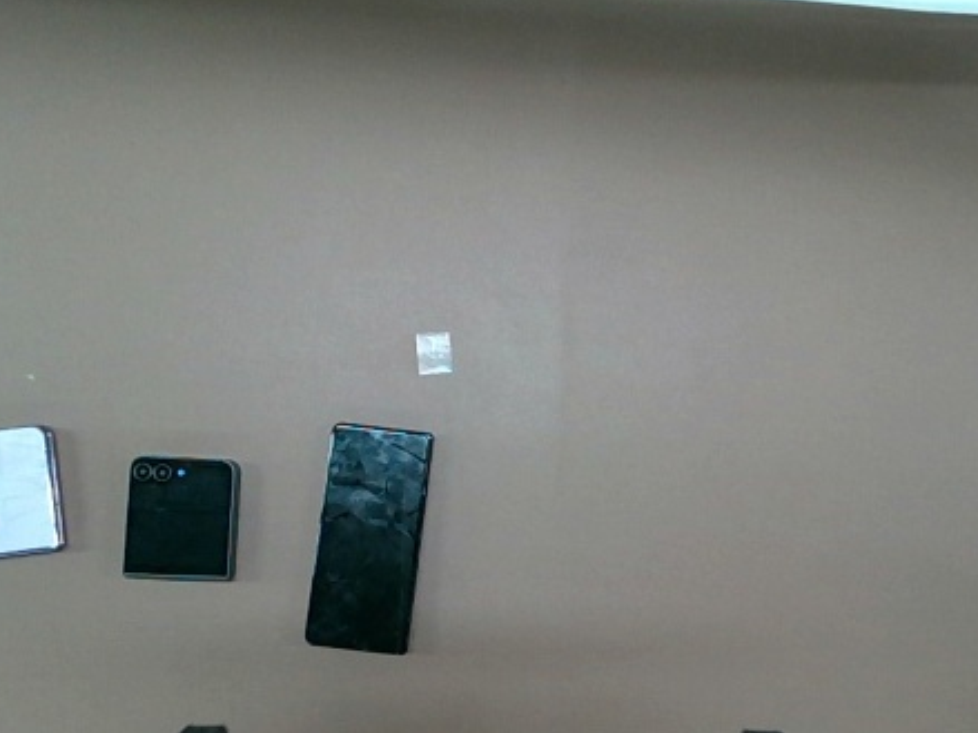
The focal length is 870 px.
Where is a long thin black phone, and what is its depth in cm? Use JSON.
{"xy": [379, 468], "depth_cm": 61.1}
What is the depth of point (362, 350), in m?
0.618
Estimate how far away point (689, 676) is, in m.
0.631
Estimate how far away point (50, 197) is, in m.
0.603
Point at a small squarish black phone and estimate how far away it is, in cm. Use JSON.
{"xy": [181, 535], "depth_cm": 59.3}
